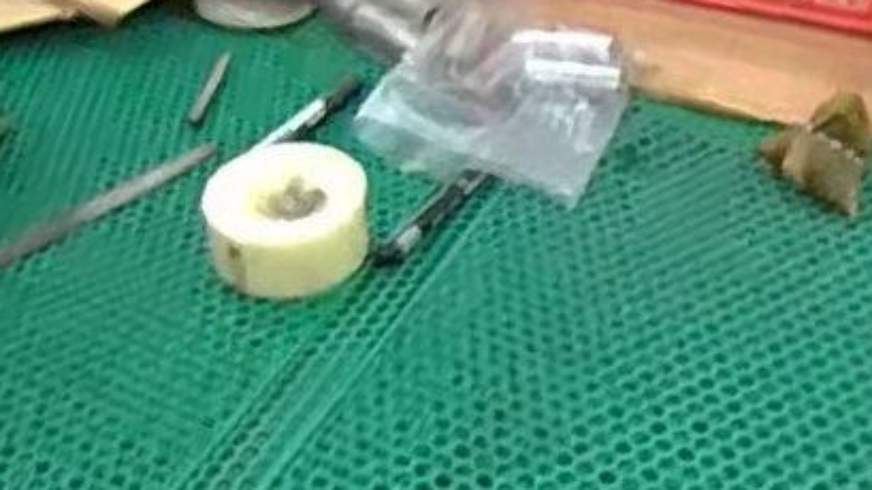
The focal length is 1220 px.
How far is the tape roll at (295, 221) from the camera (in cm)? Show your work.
Edge pixels: (203, 221), (369, 221)
Real size ~ 10.2 cm
Size in pixels = 369 - 203 = 166 px
Distance from the camera = focal length * real size / size in pixels = 1220 * 10.2 / 166 = 75.0 cm
